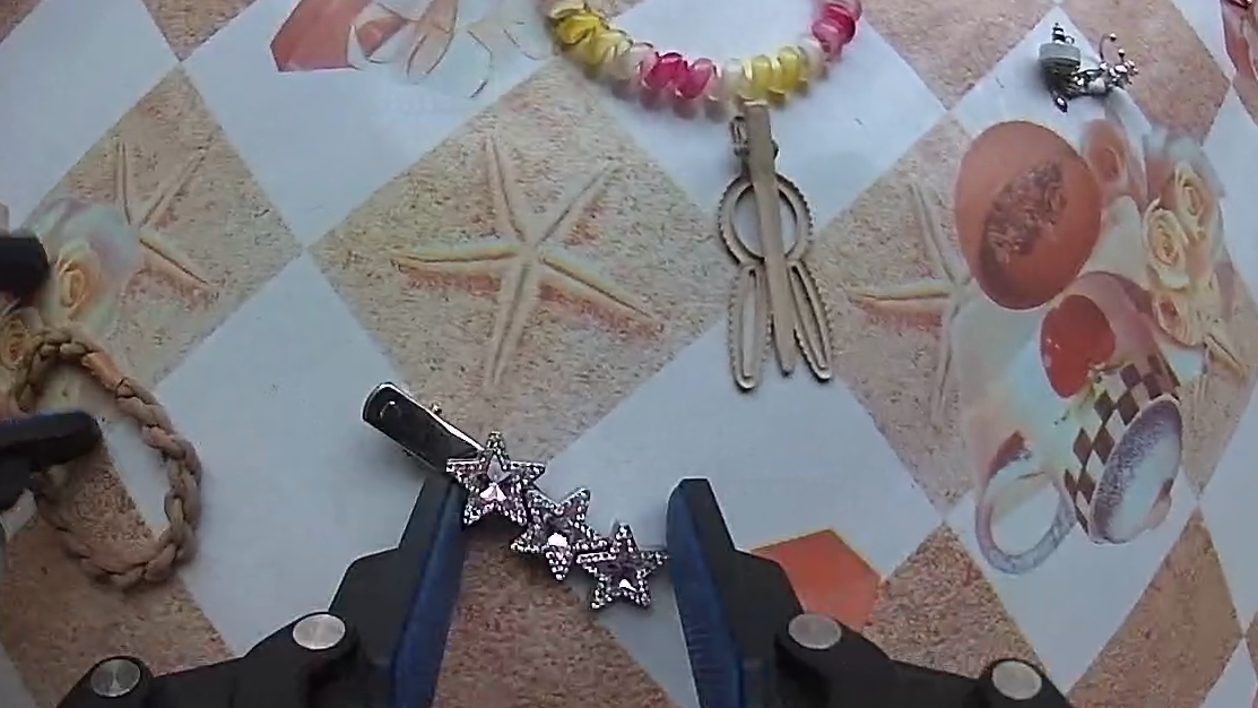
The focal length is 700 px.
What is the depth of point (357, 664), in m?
0.075
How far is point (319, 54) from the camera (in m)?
0.142
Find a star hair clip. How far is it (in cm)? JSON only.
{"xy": [496, 482], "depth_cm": 12.5}
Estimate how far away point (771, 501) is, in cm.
12.7
